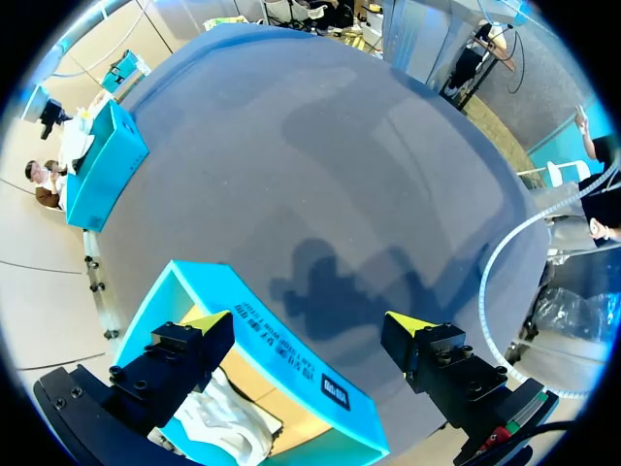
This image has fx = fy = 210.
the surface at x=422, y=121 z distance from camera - 35.0 cm
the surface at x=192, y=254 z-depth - 34.1 cm
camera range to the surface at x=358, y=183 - 33.8 cm
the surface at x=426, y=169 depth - 33.4 cm
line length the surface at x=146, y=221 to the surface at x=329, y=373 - 48.7 cm
